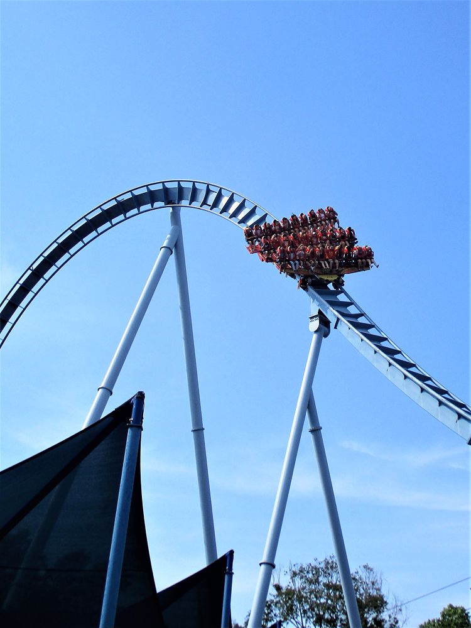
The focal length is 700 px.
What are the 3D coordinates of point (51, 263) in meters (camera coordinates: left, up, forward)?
(4.13, 1.13, 15.77)

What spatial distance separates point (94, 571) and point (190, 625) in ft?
5.57

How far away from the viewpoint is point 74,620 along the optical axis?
7160 mm

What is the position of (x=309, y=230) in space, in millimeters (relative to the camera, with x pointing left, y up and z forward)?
(-1347, 1507, 12734)

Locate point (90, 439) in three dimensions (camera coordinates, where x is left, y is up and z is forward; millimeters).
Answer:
(1500, -1293, 7258)

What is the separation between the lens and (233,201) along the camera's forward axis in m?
14.2

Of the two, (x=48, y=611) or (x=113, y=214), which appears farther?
(x=113, y=214)

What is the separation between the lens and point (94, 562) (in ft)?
23.7

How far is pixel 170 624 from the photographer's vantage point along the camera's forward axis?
26.9ft

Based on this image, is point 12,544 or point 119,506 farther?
point 12,544

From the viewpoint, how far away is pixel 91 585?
7227 millimetres

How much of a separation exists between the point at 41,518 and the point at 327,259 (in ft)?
23.0

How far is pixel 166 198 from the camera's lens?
1498 centimetres

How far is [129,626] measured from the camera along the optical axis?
7703 millimetres

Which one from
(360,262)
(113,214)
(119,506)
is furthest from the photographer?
(113,214)

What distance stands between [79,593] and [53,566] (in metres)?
0.38

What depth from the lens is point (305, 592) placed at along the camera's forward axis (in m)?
26.5

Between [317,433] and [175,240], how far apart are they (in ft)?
16.4

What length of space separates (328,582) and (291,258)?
1797 centimetres

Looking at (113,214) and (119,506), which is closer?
(119,506)

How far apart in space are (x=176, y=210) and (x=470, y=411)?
311 inches

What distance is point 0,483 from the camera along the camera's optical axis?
716 cm

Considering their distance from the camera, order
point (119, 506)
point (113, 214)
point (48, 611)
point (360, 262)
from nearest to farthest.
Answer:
1. point (119, 506)
2. point (48, 611)
3. point (360, 262)
4. point (113, 214)
